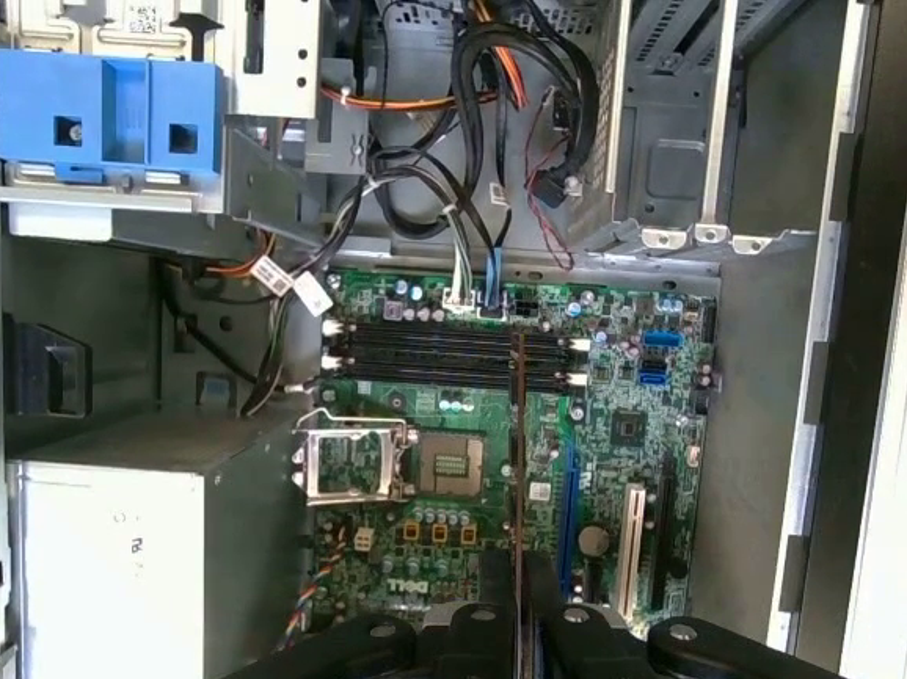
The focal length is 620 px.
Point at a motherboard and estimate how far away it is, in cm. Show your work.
Location: (437, 480)
Edges: (308, 449), (698, 469)
Apparent size = √((698 − 308)² + (469 − 449)²) = 391 px
Real size ≈ 24.4 cm
Distance from the camera = focal length × real size ÷ apparent size = 620 × 24.4 ÷ 391 = 38.7 cm
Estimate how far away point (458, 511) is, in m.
0.399
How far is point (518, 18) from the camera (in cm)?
32.9
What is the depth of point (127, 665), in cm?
26.4
